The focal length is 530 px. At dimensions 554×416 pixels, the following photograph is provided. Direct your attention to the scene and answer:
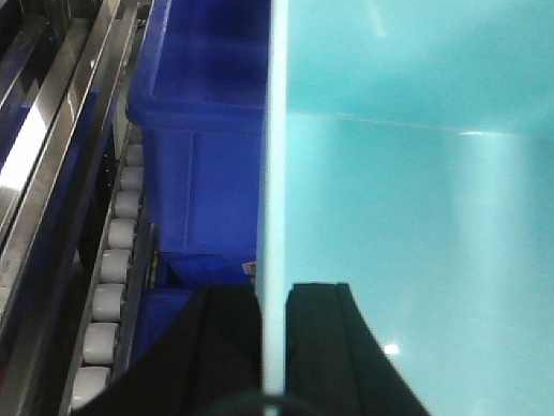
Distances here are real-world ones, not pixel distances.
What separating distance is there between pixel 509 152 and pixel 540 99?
0.090 ft

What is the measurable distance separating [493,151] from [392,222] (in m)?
0.064

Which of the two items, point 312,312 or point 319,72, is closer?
point 312,312

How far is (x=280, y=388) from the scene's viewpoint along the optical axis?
0.087 meters

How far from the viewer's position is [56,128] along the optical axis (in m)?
0.556

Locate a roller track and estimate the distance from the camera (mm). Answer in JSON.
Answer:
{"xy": [108, 287], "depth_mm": 467}

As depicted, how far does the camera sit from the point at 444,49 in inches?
9.21

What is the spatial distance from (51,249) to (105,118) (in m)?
0.202

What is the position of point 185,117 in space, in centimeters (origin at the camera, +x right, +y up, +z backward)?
(-6.3, 6.2, -35.7)

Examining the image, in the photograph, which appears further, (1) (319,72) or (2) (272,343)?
(1) (319,72)

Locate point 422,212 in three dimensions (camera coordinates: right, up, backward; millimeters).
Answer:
(63, -2, -233)

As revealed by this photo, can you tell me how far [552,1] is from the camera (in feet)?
0.725

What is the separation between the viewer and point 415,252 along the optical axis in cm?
22.8

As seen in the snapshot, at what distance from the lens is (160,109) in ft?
1.171

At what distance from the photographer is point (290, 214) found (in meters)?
0.235

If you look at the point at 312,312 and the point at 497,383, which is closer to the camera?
the point at 312,312

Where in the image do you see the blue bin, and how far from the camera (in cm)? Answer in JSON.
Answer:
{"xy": [447, 201], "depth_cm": 23.7}

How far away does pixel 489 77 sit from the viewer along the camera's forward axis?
240mm
